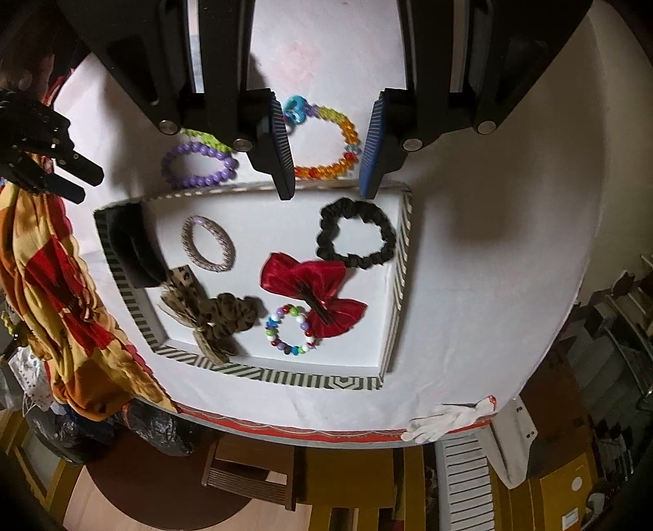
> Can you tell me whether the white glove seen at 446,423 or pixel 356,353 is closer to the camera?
pixel 356,353
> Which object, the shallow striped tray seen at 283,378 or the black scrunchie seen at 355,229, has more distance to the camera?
the shallow striped tray
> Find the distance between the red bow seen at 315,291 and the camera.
about 0.221 m
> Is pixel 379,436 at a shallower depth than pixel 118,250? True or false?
false
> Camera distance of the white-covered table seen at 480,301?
about 0.229 m
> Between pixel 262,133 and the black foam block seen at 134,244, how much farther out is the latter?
about 0.141 m
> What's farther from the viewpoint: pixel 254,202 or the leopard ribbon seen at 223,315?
the leopard ribbon seen at 223,315
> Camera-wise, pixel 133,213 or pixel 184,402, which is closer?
pixel 133,213
